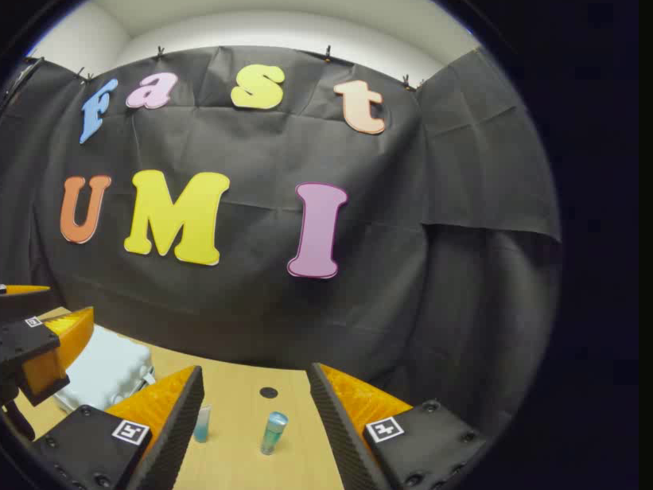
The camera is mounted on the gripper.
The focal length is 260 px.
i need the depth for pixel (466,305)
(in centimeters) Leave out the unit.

75.8

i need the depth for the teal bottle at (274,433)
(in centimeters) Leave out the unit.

36.9

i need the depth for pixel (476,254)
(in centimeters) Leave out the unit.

76.7

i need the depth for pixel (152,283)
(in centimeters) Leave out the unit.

68.4

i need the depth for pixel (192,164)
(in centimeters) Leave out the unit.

70.6

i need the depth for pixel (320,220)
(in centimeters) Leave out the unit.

78.7

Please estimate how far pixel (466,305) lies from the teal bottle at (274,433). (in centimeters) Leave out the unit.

70.4

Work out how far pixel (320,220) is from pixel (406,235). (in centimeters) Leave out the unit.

31.7

